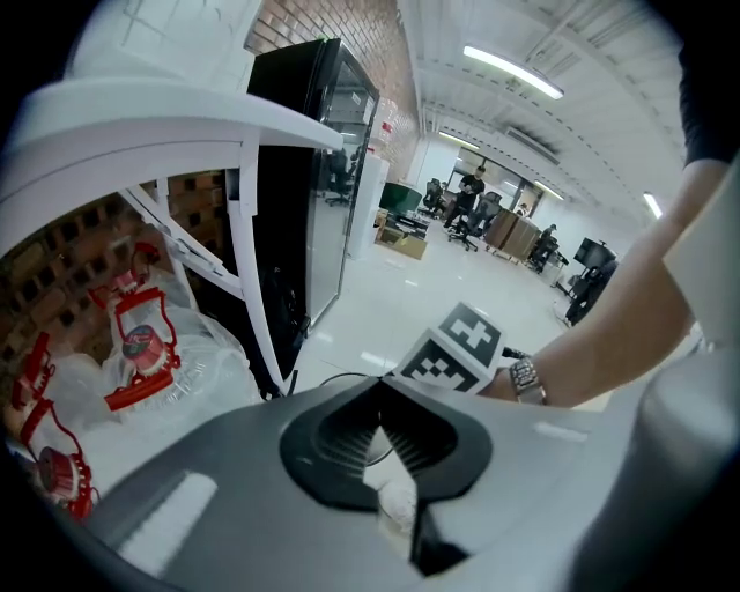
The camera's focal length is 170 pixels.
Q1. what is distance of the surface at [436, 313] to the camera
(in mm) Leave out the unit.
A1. 1242

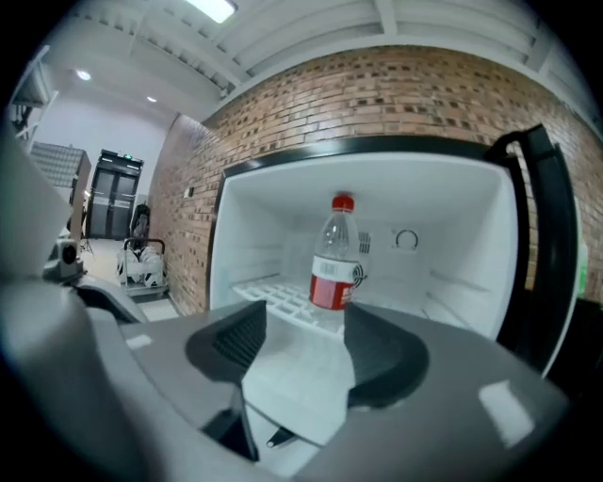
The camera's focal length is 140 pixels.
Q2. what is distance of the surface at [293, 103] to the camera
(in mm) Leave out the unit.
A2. 672

